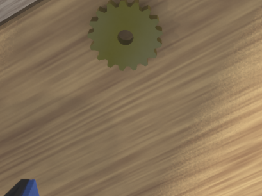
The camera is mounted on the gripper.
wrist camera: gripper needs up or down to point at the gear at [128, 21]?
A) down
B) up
B
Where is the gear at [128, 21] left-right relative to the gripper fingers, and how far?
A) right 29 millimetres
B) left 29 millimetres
B
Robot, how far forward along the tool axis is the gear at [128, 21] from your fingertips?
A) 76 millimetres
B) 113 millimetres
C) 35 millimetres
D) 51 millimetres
B
